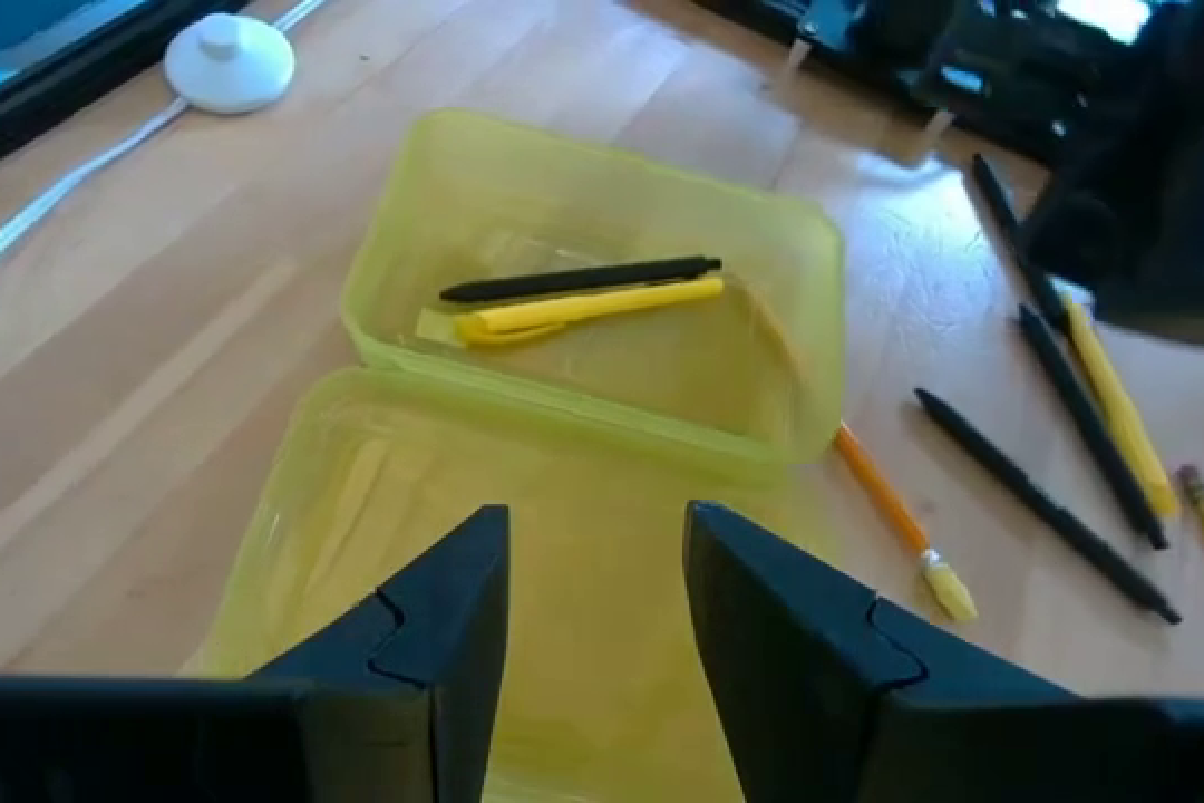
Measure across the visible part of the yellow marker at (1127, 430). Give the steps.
Physical size: about 13.5 cm
Edges: (1066, 296), (1166, 515)
Size in pixels = sqrt((1166 - 1066)^2 + (515 - 296)^2) = 241 px
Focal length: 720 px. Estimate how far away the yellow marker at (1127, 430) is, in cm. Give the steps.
Distance = focal length * physical size / size in pixels = 720 * 13.5 / 241 = 40.3 cm
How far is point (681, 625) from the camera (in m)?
0.293
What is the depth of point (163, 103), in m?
0.399
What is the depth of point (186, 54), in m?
0.396
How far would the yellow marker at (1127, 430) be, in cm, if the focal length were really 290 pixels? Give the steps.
Distance = focal length * physical size / size in pixels = 290 * 13.5 / 241 = 16.2 cm
